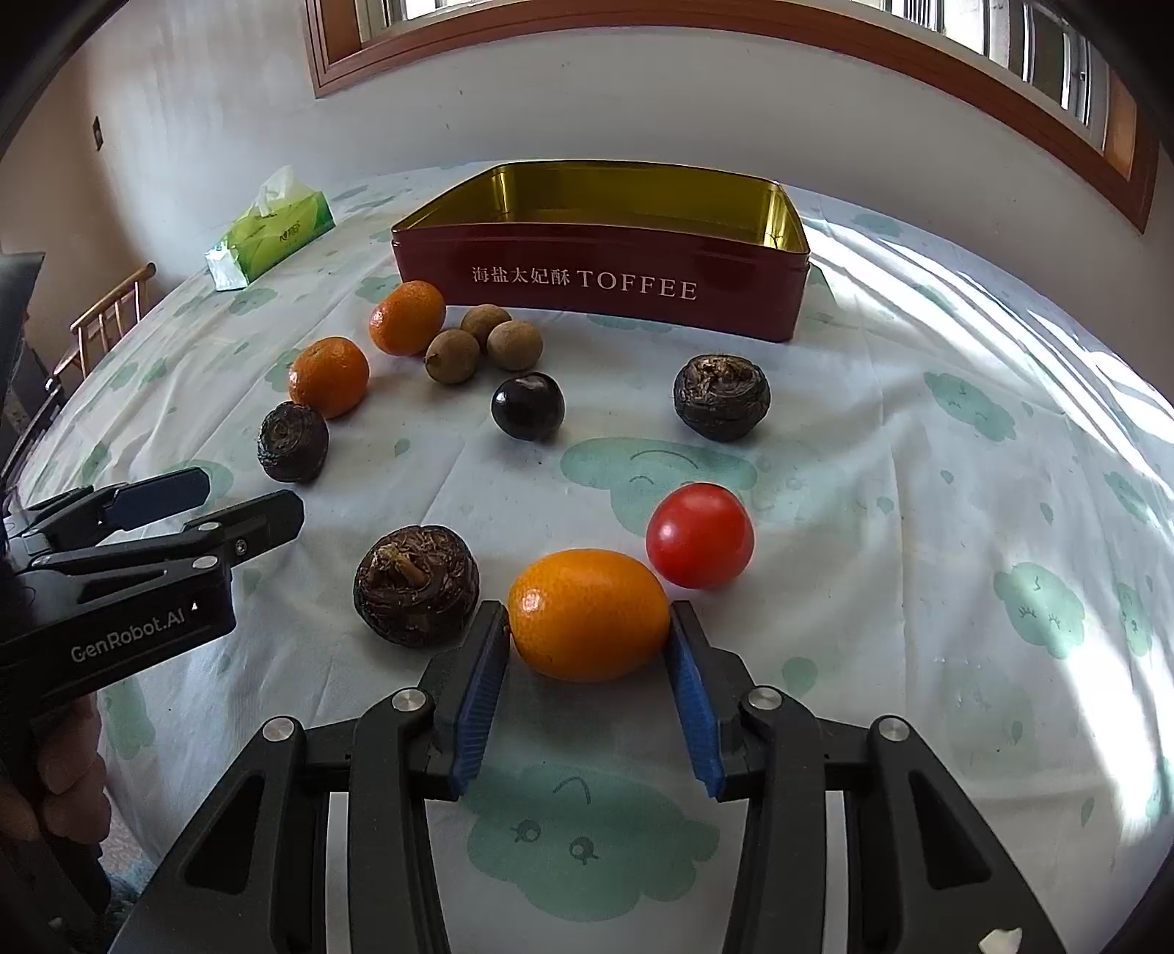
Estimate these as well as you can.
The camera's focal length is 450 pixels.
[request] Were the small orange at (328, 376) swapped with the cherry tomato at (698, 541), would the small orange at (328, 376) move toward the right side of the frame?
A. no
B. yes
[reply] B
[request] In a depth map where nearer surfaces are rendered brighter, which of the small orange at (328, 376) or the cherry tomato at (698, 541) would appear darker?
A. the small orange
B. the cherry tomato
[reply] A
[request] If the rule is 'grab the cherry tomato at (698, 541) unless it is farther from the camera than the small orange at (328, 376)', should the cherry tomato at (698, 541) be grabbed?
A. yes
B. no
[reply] A
